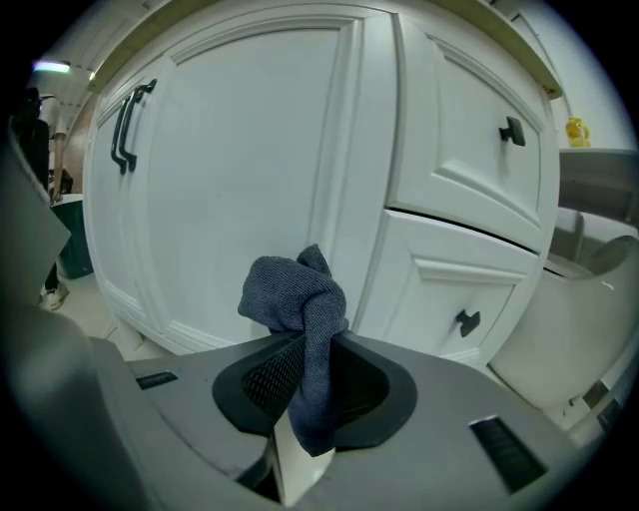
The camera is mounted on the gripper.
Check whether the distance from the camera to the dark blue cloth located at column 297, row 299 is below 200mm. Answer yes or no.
Yes

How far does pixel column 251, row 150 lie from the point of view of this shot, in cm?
~8.9cm

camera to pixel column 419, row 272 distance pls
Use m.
~0.106m

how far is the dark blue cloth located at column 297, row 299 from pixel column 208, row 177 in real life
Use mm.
~117mm

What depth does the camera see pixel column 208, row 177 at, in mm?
~96mm

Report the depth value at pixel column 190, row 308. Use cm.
~14.0cm

